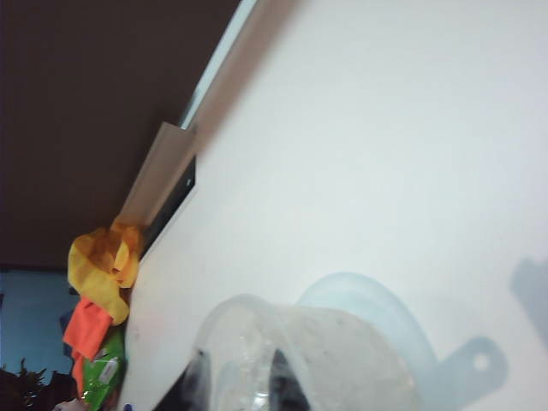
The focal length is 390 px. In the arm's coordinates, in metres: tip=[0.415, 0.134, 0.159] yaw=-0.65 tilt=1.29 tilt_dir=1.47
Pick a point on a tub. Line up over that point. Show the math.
Tub: pixel (342, 360)
Where the gripper would land: (539, 367)
Offset right in the image ≈ -0.075 m
Offset up in the image ≈ 0.002 m
Image right, in the arm's axes = (cos(yaw), sin(yaw)) = (cos(-0.65), sin(-0.65)) = (0.796, -0.605)
Image up, in the arm's axes = (-sin(yaw), cos(yaw)) = (0.605, 0.796)
Move = offset right × image right + offset up × image up = -0.075 × (0.796, -0.605) + 0.002 × (0.605, 0.796) = (-0.058, 0.047) m
New position = tip + move = (0.415, 0.134) + (-0.058, 0.047) = (0.357, 0.181) m
Distance to move = √((-0.058)² + 0.047²) = 0.075 m
Lined up before the move (within 0.02 m)? 0.075 ≥ 0.02, so no
